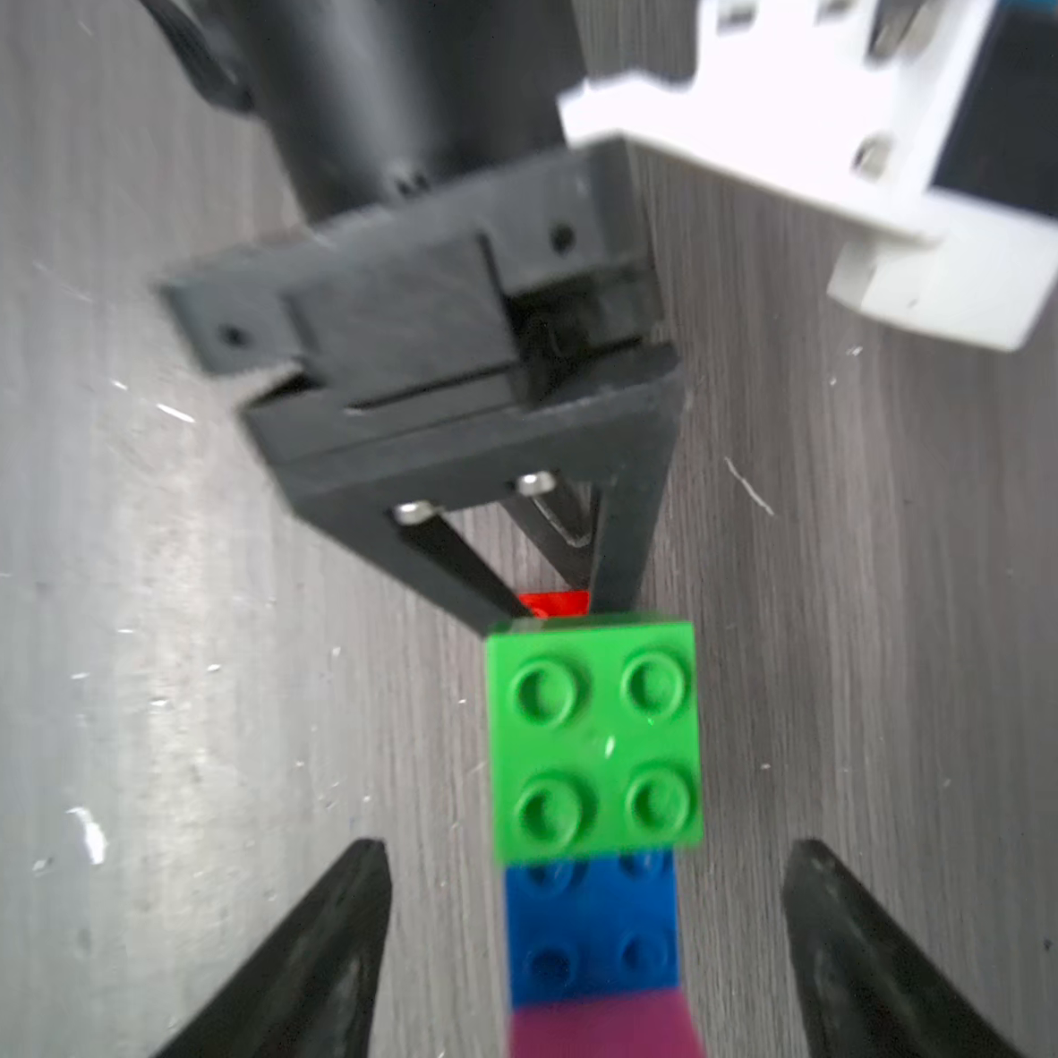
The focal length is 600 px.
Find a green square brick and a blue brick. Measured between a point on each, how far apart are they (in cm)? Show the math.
Green square brick: pixel (589, 683), depth ≈ 9.0 cm
Blue brick: pixel (594, 943), depth ≈ 10.2 cm
Difference in the image plane ≈ 4.4 cm
Depth difference = 10.2 - 9.0 = 1.2 cm
Total distance = √(difference in the image plane² + depth difference²) = √(4.4² + 1.2²) = 4.6 cm
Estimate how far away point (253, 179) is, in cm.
17.9
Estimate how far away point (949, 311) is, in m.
0.107
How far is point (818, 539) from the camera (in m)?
0.195
